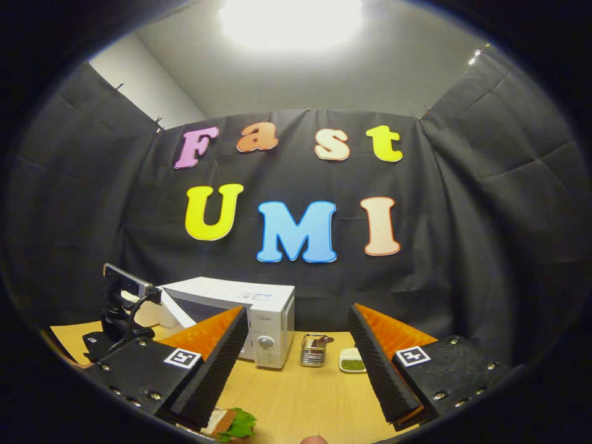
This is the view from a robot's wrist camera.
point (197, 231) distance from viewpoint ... 0.893 m.
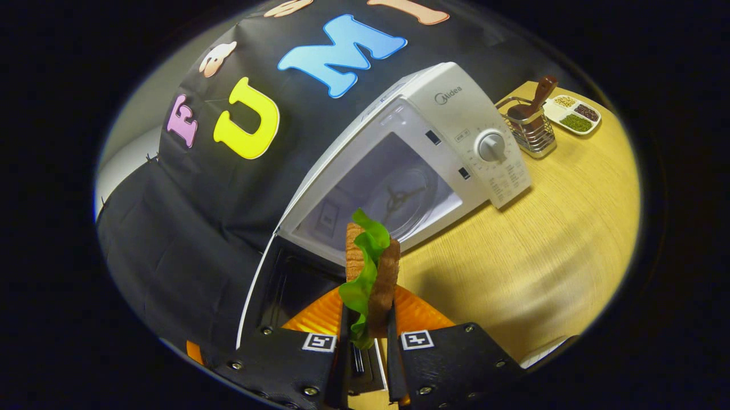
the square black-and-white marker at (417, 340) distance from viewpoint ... 0.059 m.
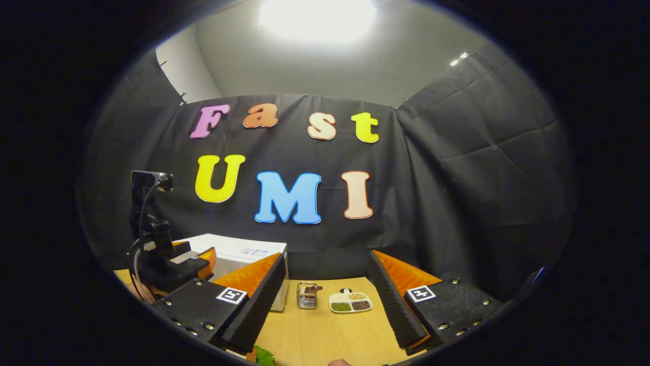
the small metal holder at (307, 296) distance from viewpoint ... 0.432 m.
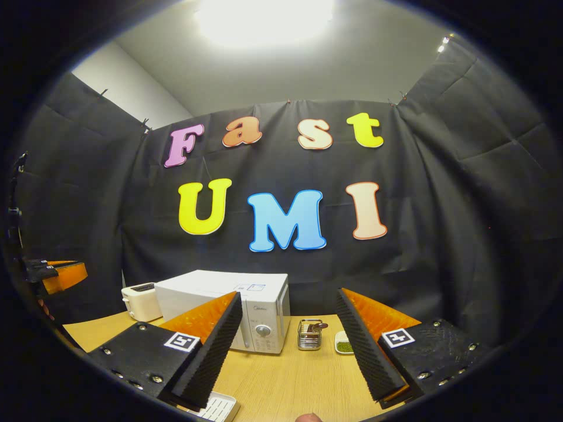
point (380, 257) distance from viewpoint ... 0.744 m.
